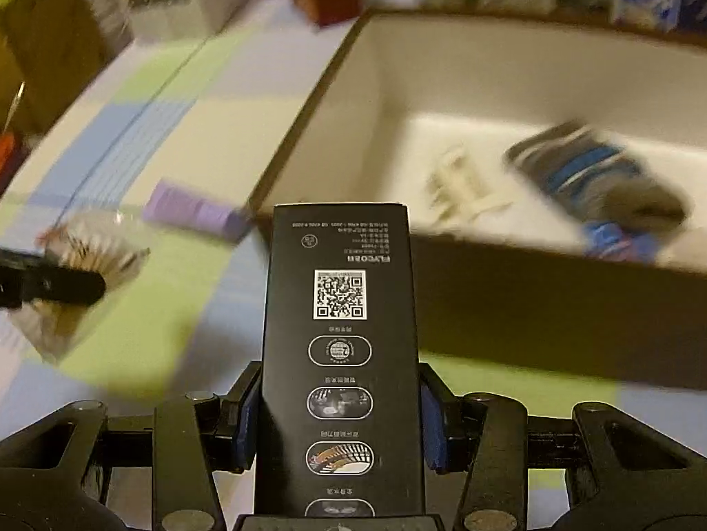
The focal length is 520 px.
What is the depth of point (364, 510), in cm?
10.4
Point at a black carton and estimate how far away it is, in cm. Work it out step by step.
Pixel: (341, 384)
Endpoints: (263, 361), (417, 361)
Apparent size = 417 − 263 = 154 px
Physical size ≈ 3.9 cm
Depth = focal length × physical size / apparent size = 520 × 3.9 / 154 = 13.2 cm
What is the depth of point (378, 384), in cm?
12.3
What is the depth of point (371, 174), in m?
0.438
